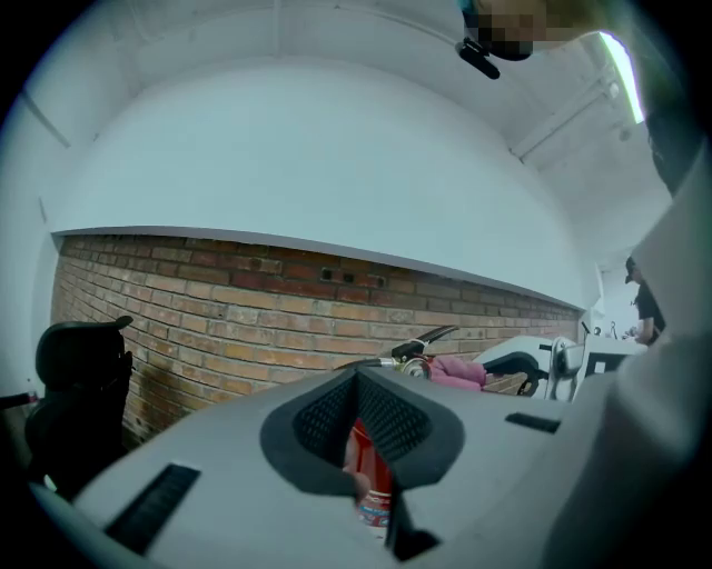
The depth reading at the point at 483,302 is 71.1 cm.
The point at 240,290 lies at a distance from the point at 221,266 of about 11.9 cm.
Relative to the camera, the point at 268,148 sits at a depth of 43.6 cm.
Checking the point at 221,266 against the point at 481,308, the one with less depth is the point at 221,266.
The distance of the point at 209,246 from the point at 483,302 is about 121.1 cm.
